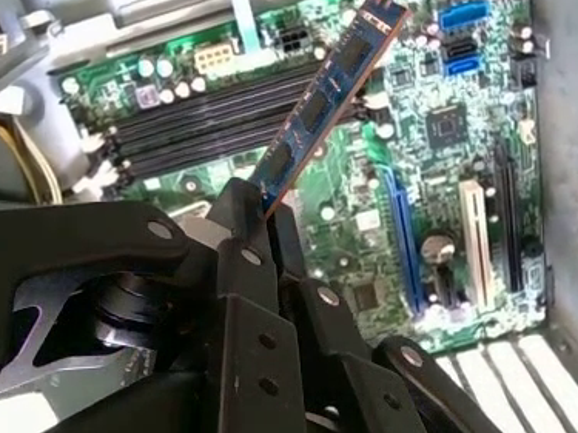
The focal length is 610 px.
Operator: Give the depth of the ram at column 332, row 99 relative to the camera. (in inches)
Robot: The ram at column 332, row 99 sits about 5.8 in away.
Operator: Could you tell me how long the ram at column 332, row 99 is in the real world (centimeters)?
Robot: About 5.3 cm, I think.
